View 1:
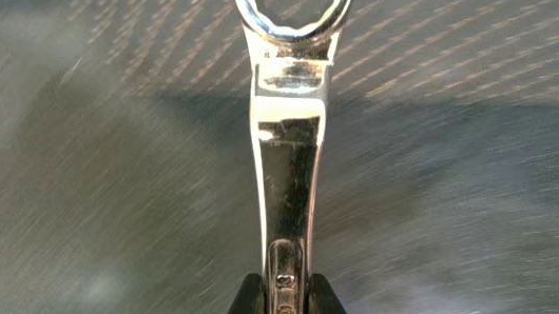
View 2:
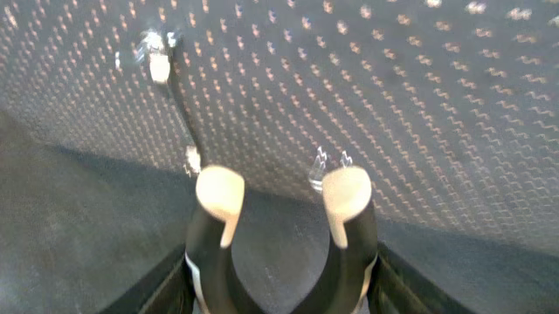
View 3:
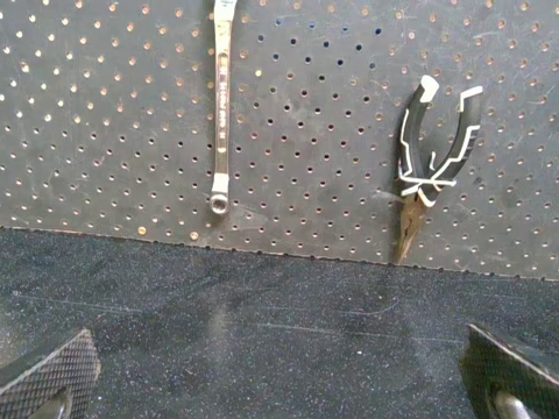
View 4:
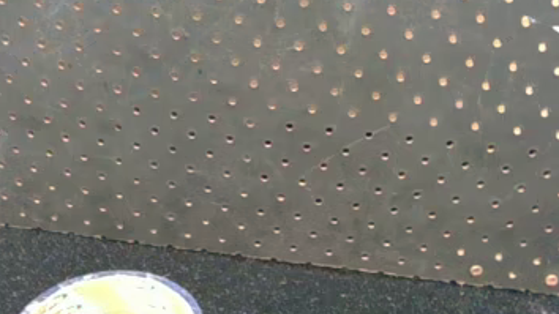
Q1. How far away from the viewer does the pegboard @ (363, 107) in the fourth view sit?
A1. The pegboard @ (363, 107) in the fourth view is at a depth of 33.3 cm.

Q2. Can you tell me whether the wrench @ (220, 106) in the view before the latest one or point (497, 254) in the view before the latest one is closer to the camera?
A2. Of point (497, 254) in the view before the latest one and the wrench @ (220, 106) in the view before the latest one, the one nearer the lens is the wrench @ (220, 106) in the view before the latest one.

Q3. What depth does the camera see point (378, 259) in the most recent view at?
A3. Point (378, 259) in the most recent view sits 37.0 cm from the camera.

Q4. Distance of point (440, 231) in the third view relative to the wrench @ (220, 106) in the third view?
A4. In the real scene, the wrench @ (220, 106) in the third view and point (440, 231) in the third view are separated by 23.4 cm, point to point.

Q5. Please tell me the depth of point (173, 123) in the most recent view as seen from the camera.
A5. The depth of point (173, 123) in the most recent view is 34.4 cm.

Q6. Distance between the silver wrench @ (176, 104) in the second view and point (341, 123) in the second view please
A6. The estimated distance from point (341, 123) in the second view to the silver wrench @ (176, 104) in the second view is 17.8 cm.

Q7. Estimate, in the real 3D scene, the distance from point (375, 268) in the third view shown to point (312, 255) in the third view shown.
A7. Point (375, 268) in the third view shown and point (312, 255) in the third view shown are 6.3 cm apart.

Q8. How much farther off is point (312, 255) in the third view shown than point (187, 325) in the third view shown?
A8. From the viewpoint, point (312, 255) in the third view shown is farther than point (187, 325) in the third view shown by approximately 8.9 cm.

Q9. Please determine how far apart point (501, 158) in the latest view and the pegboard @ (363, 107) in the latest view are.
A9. The actual distance between point (501, 158) in the latest view and the pegboard @ (363, 107) in the latest view is close to 9.2 cm.

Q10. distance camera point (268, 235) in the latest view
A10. Point (268, 235) in the latest view has a depth from the camera of 36.9 cm.

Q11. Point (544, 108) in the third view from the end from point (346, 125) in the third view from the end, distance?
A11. The Euclidean distance from point (544, 108) in the third view from the end to point (346, 125) in the third view from the end measures 15.0 cm.

